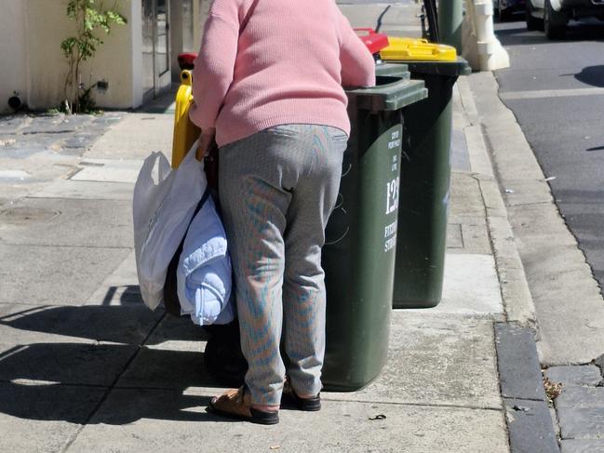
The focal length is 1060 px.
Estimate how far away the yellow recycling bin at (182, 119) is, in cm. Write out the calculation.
Opposite edges: (184, 69), (177, 166)
Real size: about 38.6 cm
Apparent size = sqrt((184 - 177)^2 + (166 - 69)^2) = 97 px
Depth = focal length * real size / apparent size = 1060 * 38.6 / 97 = 421.8 cm
